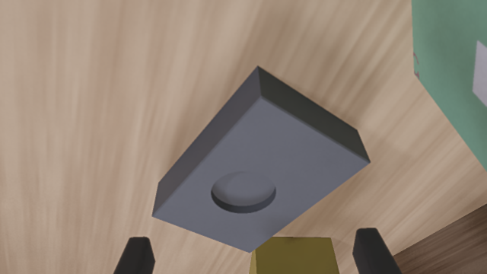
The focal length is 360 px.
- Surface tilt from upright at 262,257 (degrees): 0°
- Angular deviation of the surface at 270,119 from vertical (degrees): 90°
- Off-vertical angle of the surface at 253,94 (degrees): 0°
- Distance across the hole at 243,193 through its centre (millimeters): 25 mm
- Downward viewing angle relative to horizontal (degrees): 49°
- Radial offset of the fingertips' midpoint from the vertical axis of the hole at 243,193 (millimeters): 9 mm
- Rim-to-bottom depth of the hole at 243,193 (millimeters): 4 mm
